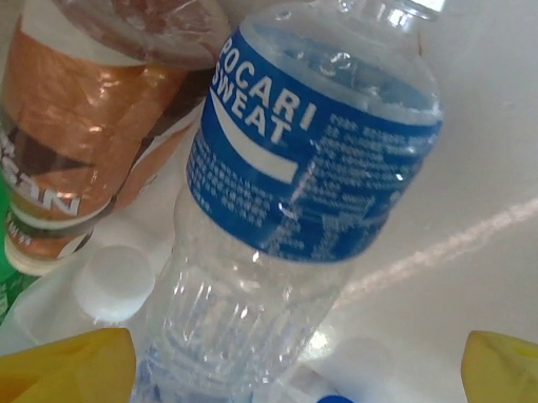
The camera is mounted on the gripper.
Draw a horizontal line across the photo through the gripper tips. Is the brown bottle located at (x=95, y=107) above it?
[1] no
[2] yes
[2] yes
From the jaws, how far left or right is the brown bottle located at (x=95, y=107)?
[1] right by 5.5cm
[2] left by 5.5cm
[2] left by 5.5cm
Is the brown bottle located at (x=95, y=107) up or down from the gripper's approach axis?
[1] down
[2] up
[2] up
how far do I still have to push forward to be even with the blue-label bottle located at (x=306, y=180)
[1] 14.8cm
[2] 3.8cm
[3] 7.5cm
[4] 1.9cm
[4] 1.9cm
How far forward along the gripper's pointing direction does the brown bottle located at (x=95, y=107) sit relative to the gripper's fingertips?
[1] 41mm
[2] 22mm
[1] 41mm
